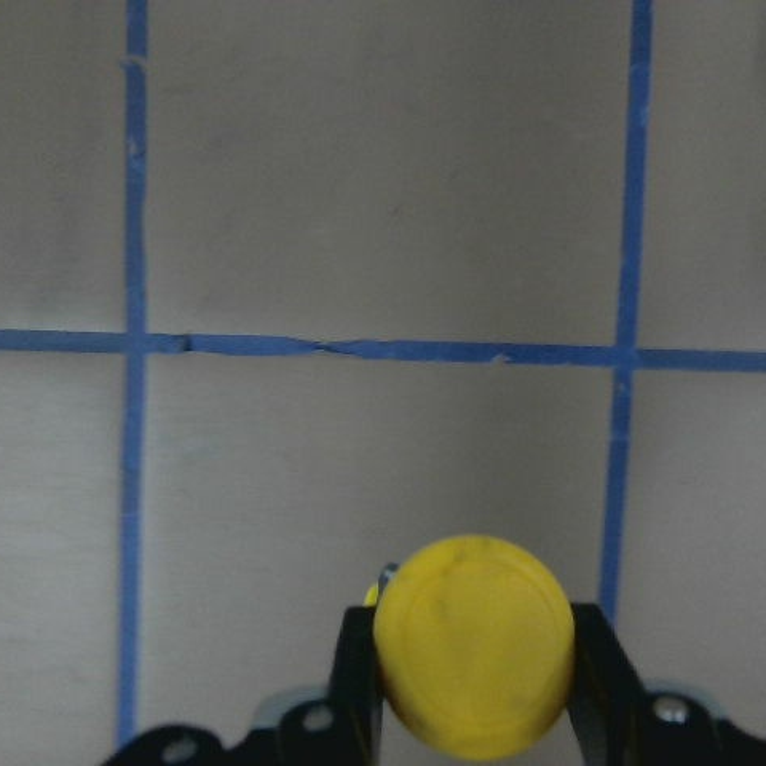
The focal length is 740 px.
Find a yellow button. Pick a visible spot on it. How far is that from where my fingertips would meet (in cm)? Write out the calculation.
Where the fingertips would meet: at (471, 650), depth ≈ 16.0 cm
Yellow button: at (474, 618), depth ≈ 14.2 cm
Ahead = object depth - fingertip depth = 14.2 - 16.0 = -1.8 cm
Right of the fingertips ≈ -0.1 cm
Down from the fingertips ≈ -1.3 cm
Distance = sqrt(ahead^2 + right^2 + down^2) = sqrt((-1.8)^2 + (-0.1)^2 + (-1.3)^2) = 2.2 cm
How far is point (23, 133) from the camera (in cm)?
35.1
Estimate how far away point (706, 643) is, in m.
0.372
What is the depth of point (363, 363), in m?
0.360
